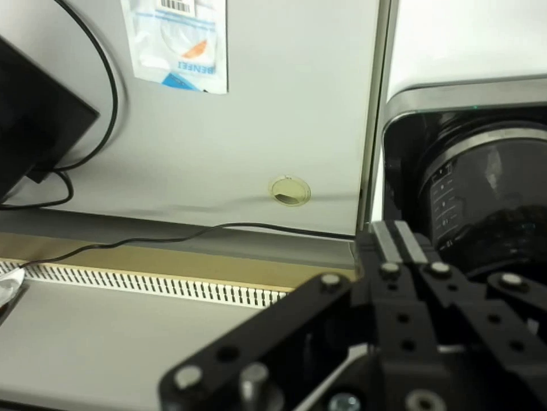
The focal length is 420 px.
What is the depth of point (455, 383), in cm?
7.8
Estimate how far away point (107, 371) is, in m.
0.65
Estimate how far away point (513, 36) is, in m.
0.37
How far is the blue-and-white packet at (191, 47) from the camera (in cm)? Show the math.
Actual size ≈ 14.4 cm
Edge pixels: (129, 47), (227, 47)
Apparent size = 227 − 129 = 98 px
Depth = focal length × actual size ÷ apparent size = 420 × 14.4 ÷ 98 = 61.7 cm
